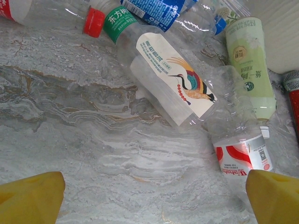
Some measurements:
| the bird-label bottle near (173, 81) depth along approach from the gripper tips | 13.5 centimeters |
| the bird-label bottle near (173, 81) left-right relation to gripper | right |
